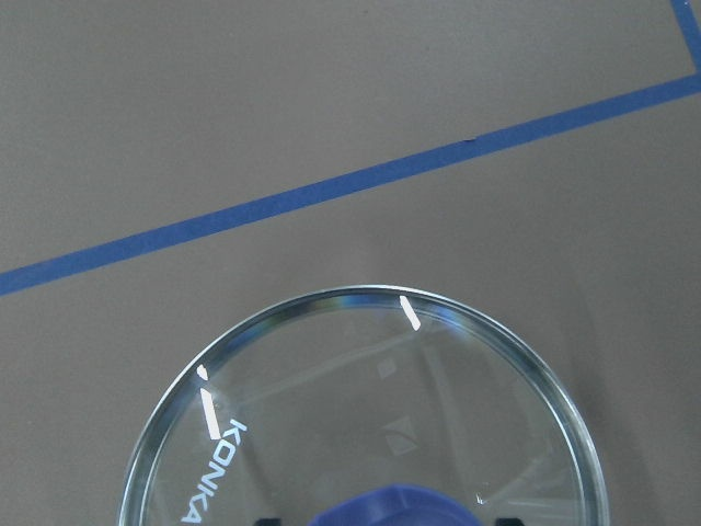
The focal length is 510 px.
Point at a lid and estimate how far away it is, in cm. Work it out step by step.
Position in the image: (356, 406)
Endpoints: (158, 406), (573, 406)
Span in pixels = 573 - 158 = 415 px
Physical span ≈ 16.9 cm
Distance from the camera = focal length × physical span / span in pixels = 510 × 16.9 / 415 = 20.8 cm
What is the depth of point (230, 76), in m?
0.25
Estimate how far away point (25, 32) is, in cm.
24.4
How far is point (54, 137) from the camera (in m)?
0.24
